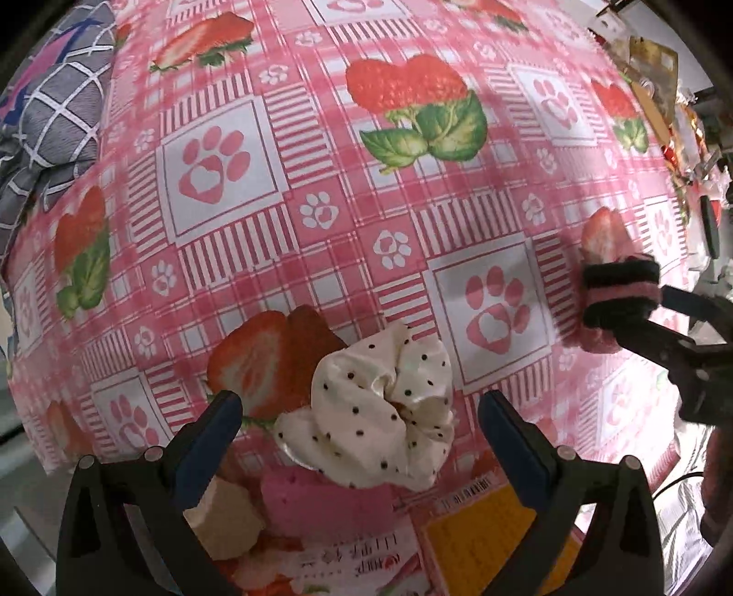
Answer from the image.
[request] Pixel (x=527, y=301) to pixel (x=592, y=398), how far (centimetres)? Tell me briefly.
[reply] That's roughly 11.1 centimeters.
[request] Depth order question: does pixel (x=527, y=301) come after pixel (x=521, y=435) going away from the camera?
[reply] yes
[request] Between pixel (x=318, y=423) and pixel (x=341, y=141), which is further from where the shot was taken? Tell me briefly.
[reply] The farther one is pixel (x=341, y=141).
